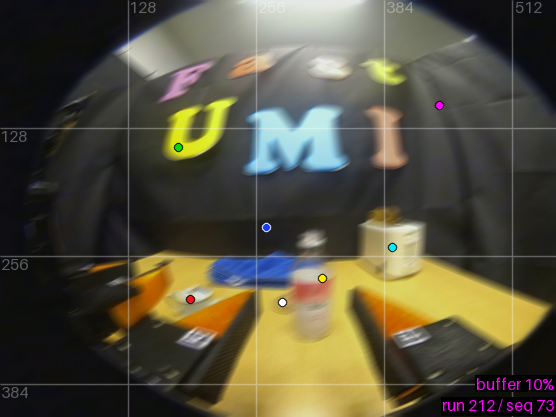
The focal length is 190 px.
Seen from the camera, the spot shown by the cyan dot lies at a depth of 0.401 m.
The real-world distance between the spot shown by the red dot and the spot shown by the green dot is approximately 0.689 m.
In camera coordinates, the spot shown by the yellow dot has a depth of 0.210 m.
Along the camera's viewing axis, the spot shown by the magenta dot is 0.510 m out.
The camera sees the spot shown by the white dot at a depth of 0.347 m.
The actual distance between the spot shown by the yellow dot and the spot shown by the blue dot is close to 0.463 m.
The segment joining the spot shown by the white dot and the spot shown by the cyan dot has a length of 0.309 m.
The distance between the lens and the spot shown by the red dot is 0.248 m.
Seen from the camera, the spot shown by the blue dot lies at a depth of 0.662 m.
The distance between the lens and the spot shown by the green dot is 0.679 m.
